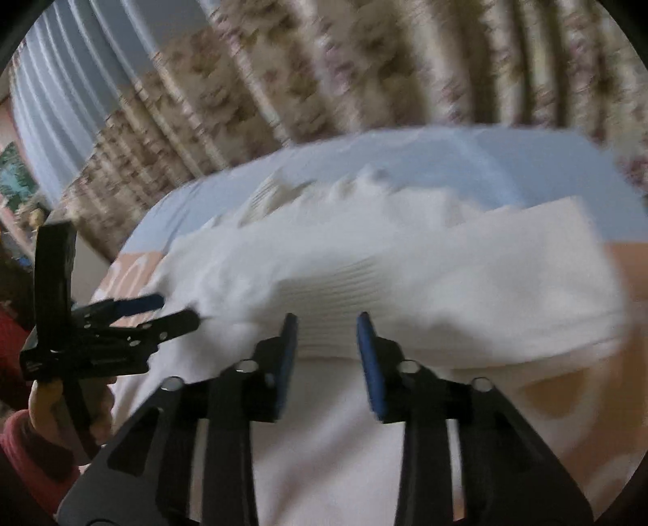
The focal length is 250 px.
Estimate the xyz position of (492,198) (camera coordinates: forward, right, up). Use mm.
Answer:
(201, 167, 60)

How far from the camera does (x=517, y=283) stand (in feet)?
0.428

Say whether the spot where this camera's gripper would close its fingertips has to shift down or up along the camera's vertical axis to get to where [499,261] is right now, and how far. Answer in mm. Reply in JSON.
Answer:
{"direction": "up", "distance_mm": 34}

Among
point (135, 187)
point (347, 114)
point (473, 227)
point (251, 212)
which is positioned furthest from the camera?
point (135, 187)

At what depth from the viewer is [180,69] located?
44.6 centimetres

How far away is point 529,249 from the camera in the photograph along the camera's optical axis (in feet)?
0.438

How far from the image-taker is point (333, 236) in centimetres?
24.2

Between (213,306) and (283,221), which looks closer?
(213,306)

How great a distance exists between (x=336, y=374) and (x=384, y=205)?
0.541 ft

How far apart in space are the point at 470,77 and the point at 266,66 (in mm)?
472

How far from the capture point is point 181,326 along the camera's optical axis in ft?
0.543

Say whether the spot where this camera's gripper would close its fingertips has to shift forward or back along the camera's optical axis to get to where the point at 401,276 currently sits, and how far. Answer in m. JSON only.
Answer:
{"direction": "forward", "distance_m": 0.054}

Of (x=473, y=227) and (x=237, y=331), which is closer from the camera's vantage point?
(x=473, y=227)

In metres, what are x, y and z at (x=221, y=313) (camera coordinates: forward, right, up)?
(0.233, -0.103, -0.055)

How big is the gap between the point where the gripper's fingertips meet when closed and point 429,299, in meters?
0.077

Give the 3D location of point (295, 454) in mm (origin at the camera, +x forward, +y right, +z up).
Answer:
(125, -19, -127)

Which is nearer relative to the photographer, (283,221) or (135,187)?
(283,221)

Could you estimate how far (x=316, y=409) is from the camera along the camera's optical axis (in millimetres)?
144

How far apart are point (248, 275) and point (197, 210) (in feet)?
0.917

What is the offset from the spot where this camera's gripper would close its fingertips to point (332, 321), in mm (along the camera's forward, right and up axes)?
(57, 5, -11)

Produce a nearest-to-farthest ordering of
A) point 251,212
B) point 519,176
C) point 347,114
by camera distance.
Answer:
point 519,176 → point 251,212 → point 347,114

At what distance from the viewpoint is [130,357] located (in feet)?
0.381

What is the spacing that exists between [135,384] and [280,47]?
724 mm

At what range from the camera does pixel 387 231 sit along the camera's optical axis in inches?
8.59

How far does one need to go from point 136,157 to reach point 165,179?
0.559 feet

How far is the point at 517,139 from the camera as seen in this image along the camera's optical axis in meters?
0.238

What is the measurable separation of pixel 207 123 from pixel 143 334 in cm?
66.0
